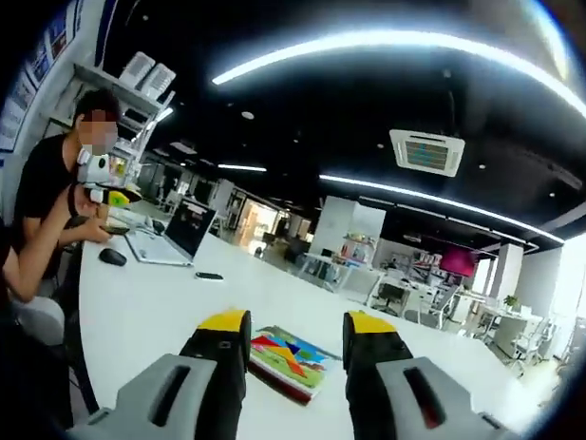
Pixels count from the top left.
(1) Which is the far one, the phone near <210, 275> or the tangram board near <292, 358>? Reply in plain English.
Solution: The phone.
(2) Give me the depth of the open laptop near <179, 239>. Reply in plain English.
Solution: I'd estimate 83 centimeters.
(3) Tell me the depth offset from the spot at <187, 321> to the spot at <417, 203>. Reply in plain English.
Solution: My estimate is 294 centimeters.
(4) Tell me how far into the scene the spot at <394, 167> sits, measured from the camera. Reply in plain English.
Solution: I'd say 262 centimeters.
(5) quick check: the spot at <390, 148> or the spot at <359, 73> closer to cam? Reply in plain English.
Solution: The spot at <359, 73> is closer.
